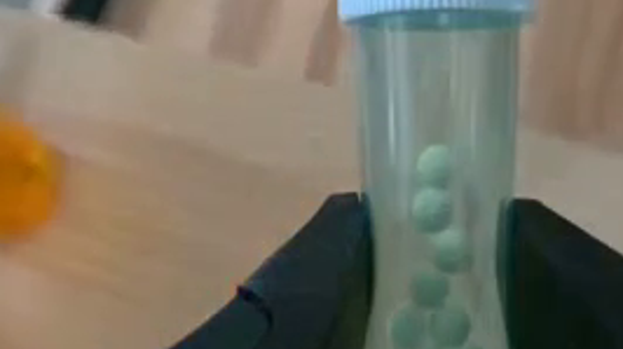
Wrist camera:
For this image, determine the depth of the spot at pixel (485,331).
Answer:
It's about 9.9 cm away.
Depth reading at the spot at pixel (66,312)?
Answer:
I'd say 24.8 cm.
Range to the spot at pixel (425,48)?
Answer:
Around 9.3 cm.
